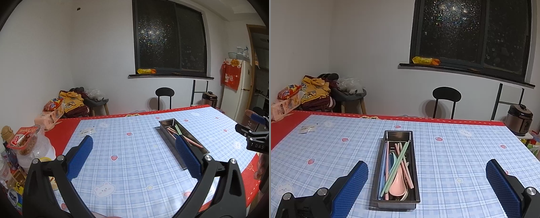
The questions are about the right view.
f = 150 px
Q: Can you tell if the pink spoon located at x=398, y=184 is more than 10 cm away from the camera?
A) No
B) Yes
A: B) Yes
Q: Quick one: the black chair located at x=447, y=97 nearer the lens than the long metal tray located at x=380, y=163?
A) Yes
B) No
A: B) No
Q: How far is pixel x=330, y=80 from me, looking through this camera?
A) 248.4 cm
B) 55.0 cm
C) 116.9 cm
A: C) 116.9 cm
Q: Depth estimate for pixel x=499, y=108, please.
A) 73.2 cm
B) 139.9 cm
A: B) 139.9 cm
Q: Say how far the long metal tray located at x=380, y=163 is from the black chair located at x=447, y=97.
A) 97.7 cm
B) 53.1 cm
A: A) 97.7 cm
